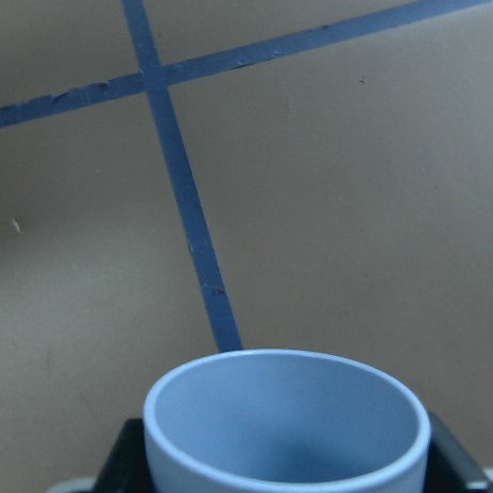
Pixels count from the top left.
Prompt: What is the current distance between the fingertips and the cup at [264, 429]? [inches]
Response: 0.3 inches away.

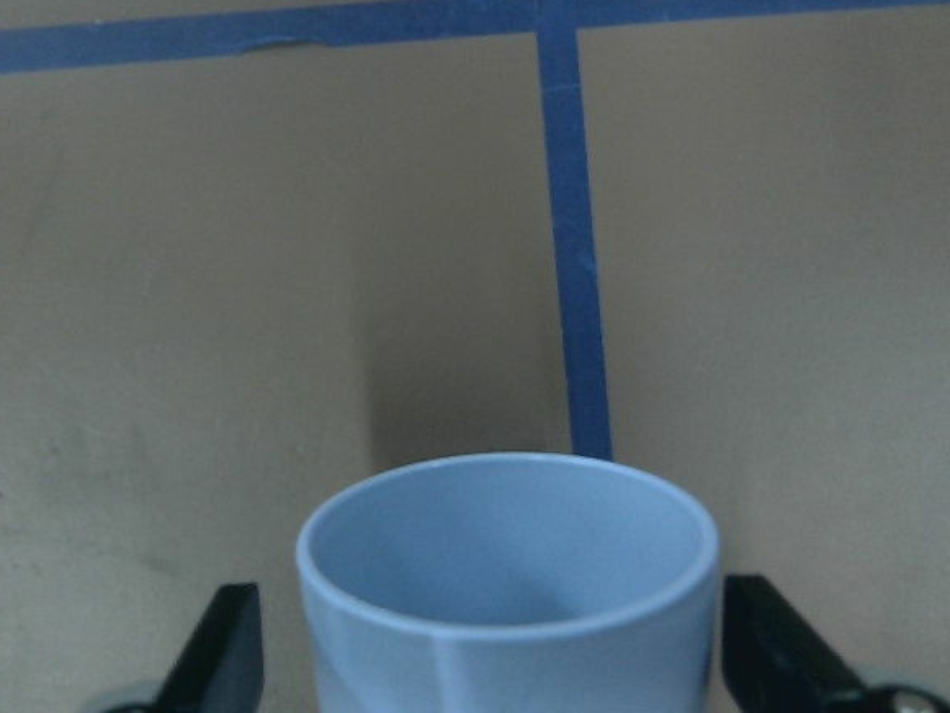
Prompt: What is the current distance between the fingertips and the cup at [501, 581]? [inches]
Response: 0.6 inches away.

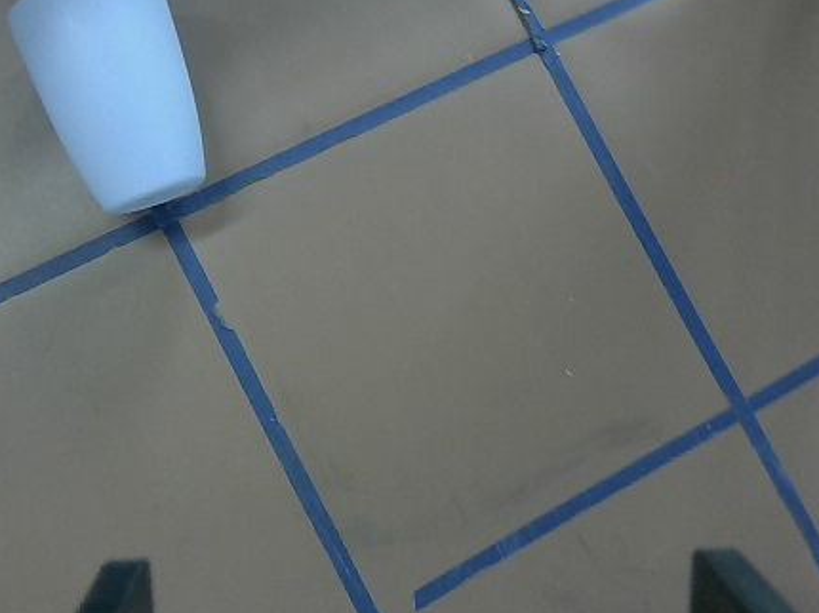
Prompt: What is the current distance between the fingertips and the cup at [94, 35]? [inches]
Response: 12.9 inches away.

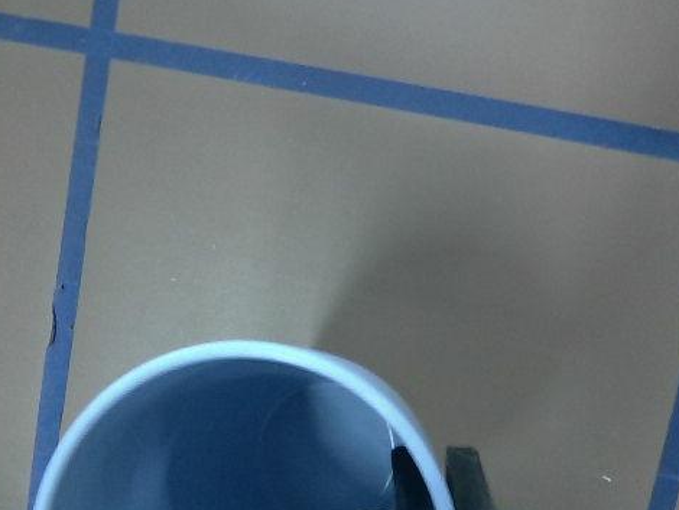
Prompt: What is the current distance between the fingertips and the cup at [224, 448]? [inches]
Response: 3.4 inches away.

